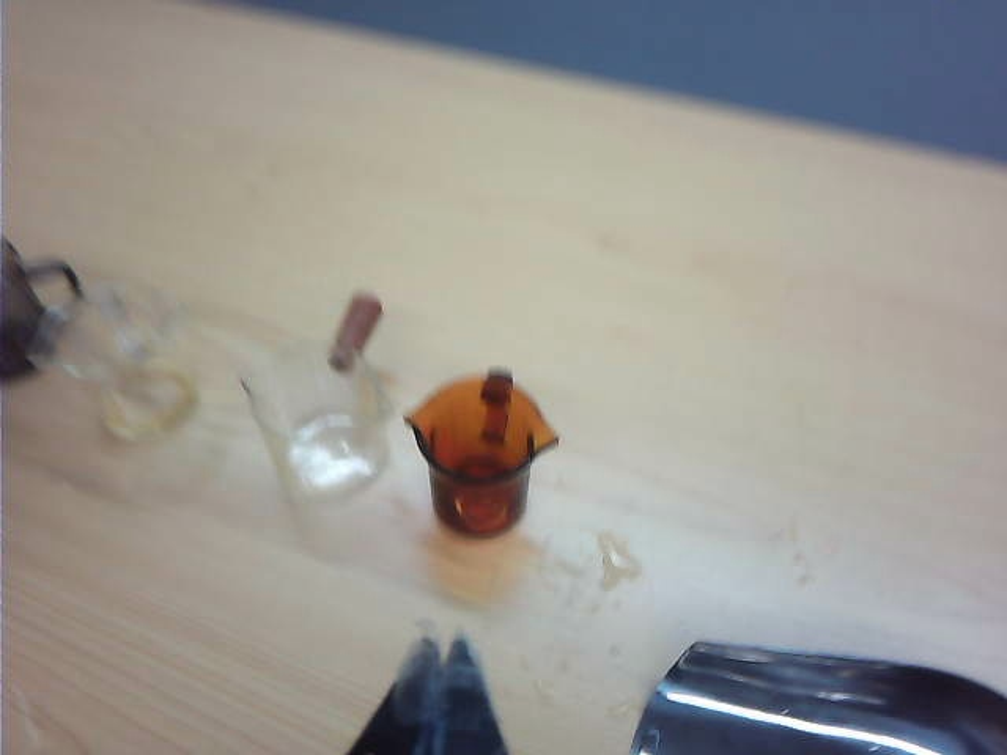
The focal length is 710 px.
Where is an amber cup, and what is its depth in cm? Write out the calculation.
Position in the image: (480, 431)
Endpoints: (440, 390), (522, 513)
Span in the image = √((522 − 440)² + (513 − 390)²) = 148 px
True span ≈ 7.5 cm
Depth = focal length × true span / span in the image = 710 × 7.5 / 148 = 36.0 cm
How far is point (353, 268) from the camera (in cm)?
47.8
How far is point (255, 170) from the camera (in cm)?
53.6
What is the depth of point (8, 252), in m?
0.396
